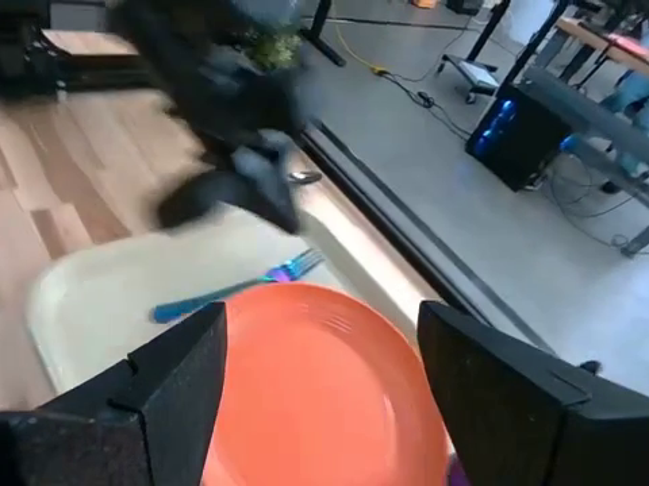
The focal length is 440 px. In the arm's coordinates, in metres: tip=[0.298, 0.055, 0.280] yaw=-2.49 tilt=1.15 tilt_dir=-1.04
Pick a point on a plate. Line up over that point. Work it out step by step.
Plate: at (327, 423)
Where the gripper would land: below the image
Gap right in the image ≈ 0.116 m
Gap up in the image ≈ 0.108 m
Image right, in the arm's axes = (cos(yaw), sin(yaw)) = (cos(-2.49), sin(-2.49)) = (-0.795, -0.606)
Image up, in the arm's axes = (-sin(yaw), cos(yaw)) = (0.606, -0.795)
Move = gap right * image right + gap up * image up = 0.116 * (-0.795, -0.606) + 0.108 * (0.606, -0.795) = (-0.027, -0.156) m
Goal = tip + move = (0.298, 0.055) + (-0.027, -0.156) = (0.271, -0.101) m
Length of the move = sqrt((-0.027)^2 + (-0.156)^2) = 0.158 m
Lined up already (within 0.02 m)? 0.158 >= 0.02, so no
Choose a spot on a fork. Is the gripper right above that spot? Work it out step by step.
Fork: at (288, 272)
Where the gripper would land: below the image
Gap right in the image ≈ 0.078 m
Gap up in the image ≈ 0.292 m
Image right, in the arm's axes = (cos(yaw), sin(yaw)) = (cos(-2.49), sin(-2.49)) = (-0.795, -0.606)
Image up, in the arm's axes = (-sin(yaw), cos(yaw)) = (0.606, -0.795)
Move = gap right * image right + gap up * image up = 0.078 * (-0.795, -0.606) + 0.292 * (0.606, -0.795) = (0.115, -0.279) m
Goal = tip + move = (0.298, 0.055) + (0.115, -0.279) = (0.413, -0.224) m
Length of the move = sqrt(0.115^2 + (-0.279)^2) = 0.302 m
Lined up (within 0.02 m)? 0.302 >= 0.02, so no
